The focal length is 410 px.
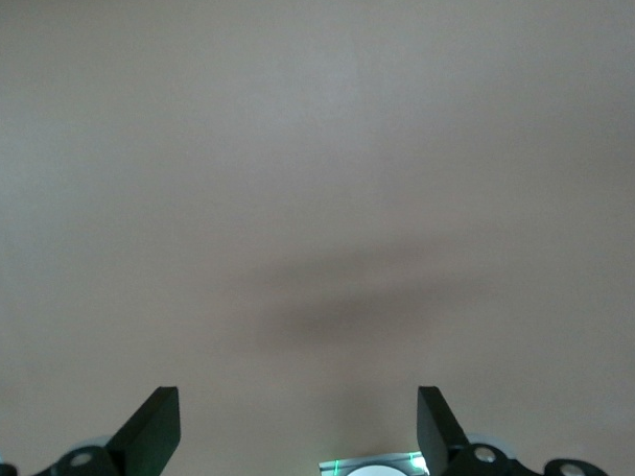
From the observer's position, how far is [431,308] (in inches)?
23.45

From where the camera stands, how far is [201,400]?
2.127 ft

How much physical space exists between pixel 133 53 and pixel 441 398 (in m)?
0.583

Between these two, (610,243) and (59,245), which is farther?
(59,245)

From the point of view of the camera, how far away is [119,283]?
24.20 inches

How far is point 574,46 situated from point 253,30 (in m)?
0.412

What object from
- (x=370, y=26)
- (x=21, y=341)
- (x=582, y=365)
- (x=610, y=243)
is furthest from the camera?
(x=21, y=341)

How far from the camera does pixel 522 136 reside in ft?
1.748

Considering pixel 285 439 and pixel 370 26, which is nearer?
pixel 370 26

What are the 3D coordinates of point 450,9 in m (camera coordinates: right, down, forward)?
(0.168, -0.288, 0.506)

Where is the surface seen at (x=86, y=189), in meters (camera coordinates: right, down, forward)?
(-0.334, -0.070, 0.586)

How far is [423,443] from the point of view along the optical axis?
0.138 meters

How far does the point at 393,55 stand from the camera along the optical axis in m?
0.522

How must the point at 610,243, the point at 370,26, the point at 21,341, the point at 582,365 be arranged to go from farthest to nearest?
the point at 21,341 > the point at 582,365 > the point at 610,243 > the point at 370,26

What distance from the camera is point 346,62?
1.732ft

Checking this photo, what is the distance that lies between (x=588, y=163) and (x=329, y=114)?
13.99 inches

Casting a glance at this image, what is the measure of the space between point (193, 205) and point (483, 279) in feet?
1.412

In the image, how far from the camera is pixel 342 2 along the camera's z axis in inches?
20.20

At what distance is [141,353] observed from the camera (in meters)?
0.637

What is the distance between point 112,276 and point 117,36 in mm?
337

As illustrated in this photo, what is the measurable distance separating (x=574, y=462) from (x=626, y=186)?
0.577 m

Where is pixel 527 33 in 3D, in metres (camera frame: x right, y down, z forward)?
(0.267, -0.259, 0.505)

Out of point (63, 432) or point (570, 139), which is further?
point (63, 432)
